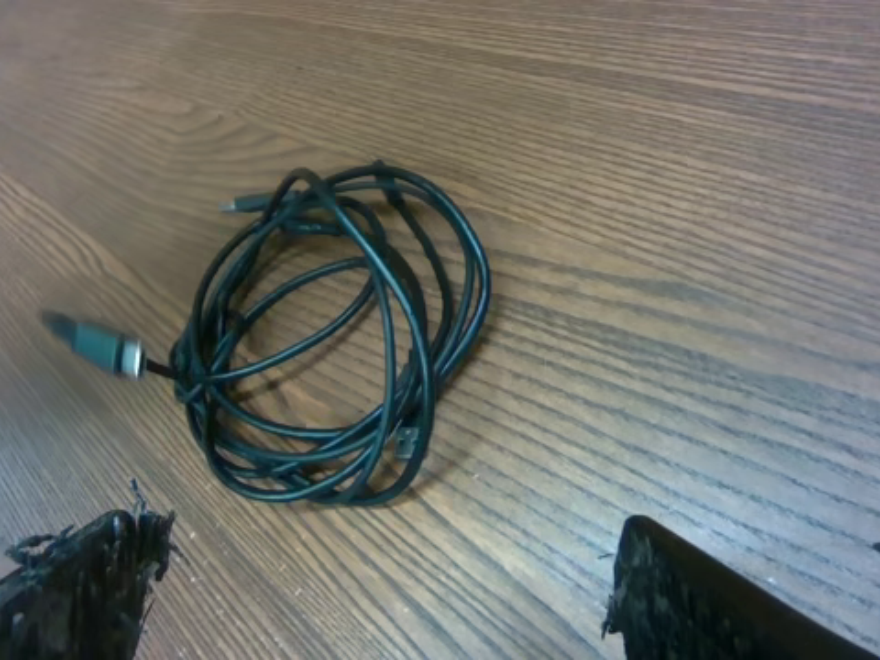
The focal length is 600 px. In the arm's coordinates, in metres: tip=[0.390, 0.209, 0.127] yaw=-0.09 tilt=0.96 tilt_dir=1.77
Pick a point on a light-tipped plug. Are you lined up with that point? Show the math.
Light-tipped plug: pixel (110, 349)
Going straight down, the gripper lands at: (540, 593)
Error right in the picture ~ -0.228 m
Error up in the picture ~ 0.130 m
Picture right, in the arm's axes = (cos(yaw), sin(yaw)) = (cos(-0.09), sin(-0.09)) = (0.996, -0.090)
Picture up, in the arm's axes = (-sin(yaw), cos(yaw)) = (0.090, 0.996)
Move = error right * picture right + error up * picture up = -0.228 * (0.996, -0.090) + 0.130 * (0.090, 0.996) = (-0.215, 0.150) m
New position = tip + move = (0.390, 0.209) + (-0.215, 0.150) = (0.175, 0.359) m
Distance to move = sqrt((-0.215)**2 + 0.150**2) = 0.262 m
Lined up (within 0.02 m)? 0.262 >= 0.02, so no
